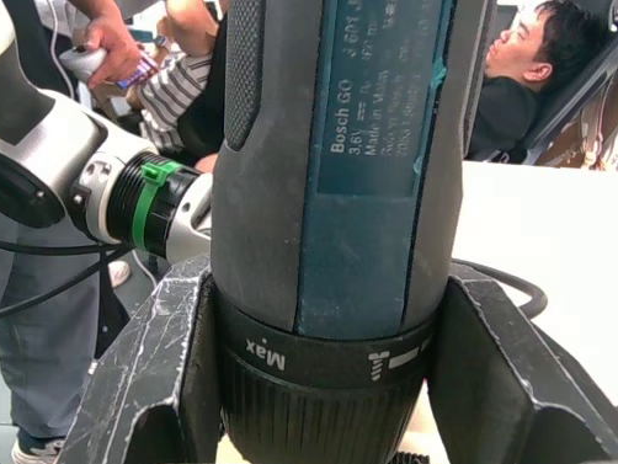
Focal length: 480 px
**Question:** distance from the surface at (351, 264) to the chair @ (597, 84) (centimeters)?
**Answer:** 136 centimeters.

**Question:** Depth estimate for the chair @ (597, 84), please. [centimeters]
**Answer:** 118 centimeters.

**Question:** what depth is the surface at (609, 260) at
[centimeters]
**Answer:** 42 centimeters.

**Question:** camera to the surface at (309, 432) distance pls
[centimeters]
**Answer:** 8 centimeters.

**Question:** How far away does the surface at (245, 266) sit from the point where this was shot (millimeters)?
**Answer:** 67 millimeters.

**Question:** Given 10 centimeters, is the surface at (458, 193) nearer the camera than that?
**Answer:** Yes.

